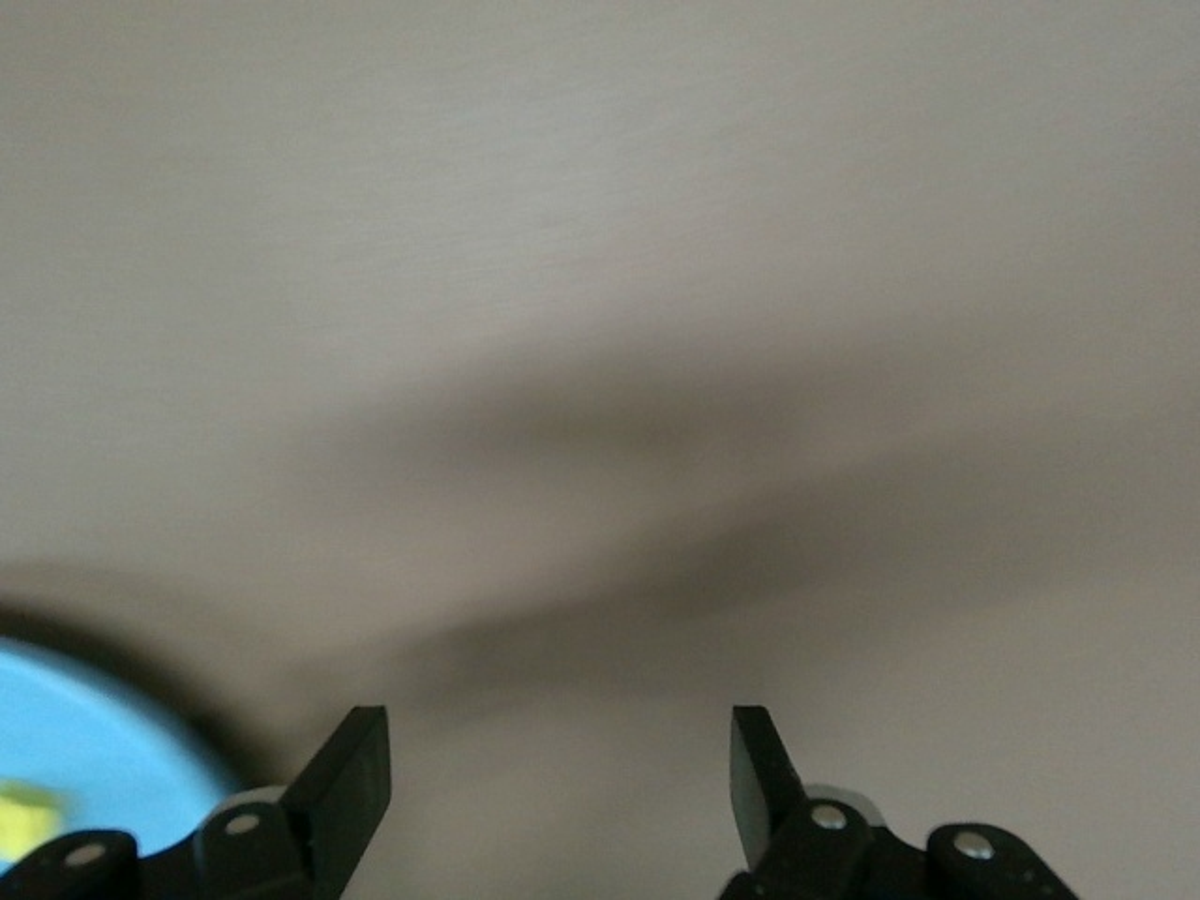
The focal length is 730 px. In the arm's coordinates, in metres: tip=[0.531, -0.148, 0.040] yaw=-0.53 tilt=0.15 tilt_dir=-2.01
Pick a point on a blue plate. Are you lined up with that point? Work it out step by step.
Blue plate: at (85, 741)
Going straight down, the gripper lands at: (567, 633)
Gap right in the picture ~ -0.138 m
Gap up in the picture ~ -0.025 m
Picture right, in the arm's axes = (cos(yaw), sin(yaw)) = (cos(-0.53), sin(-0.53)) = (0.863, -0.506)
Picture up, in the arm's axes = (-sin(yaw), cos(yaw)) = (0.506, 0.863)
Move = gap right * picture right + gap up * picture up = -0.138 * (0.863, -0.506) + (-0.025) * (0.506, 0.863) = (-0.132, 0.048) m
New position = tip + move = (0.531, -0.148) + (-0.132, 0.048) = (0.399, -0.100) m
Length of the move = sqrt((-0.132)**2 + 0.048**2) = 0.140 m
Lined up (within 0.02 m)? 0.140 >= 0.02, so no
